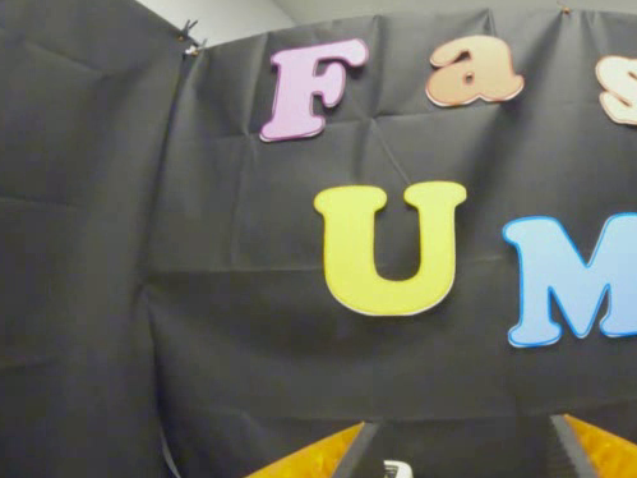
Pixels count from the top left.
distance camera the surface at (x=216, y=340) 103.9 cm
Can you estimate how far the surface at (x=139, y=143) is from the surface at (x=216, y=340)? 67.8 cm
If I'm looking through this camera, how far away is the surface at (x=162, y=444)? 105.3 cm
How far is the surface at (x=139, y=143) from where the picture was taken? 113.7 cm
If I'm looking through this camera, how far away is the surface at (x=489, y=330)? 81.8 cm
